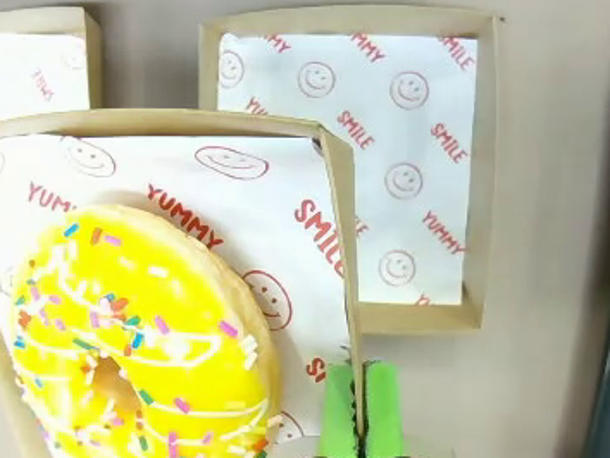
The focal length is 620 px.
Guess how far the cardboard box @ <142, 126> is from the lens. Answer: 14.6 cm
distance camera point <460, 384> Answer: 31.8 cm
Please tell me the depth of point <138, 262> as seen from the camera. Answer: 14.4 cm
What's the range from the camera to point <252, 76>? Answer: 30.0 cm
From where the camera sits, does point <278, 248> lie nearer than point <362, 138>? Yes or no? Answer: Yes
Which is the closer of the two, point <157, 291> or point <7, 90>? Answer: Point <157, 291>
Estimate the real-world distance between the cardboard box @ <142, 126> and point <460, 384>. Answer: 23.6 cm
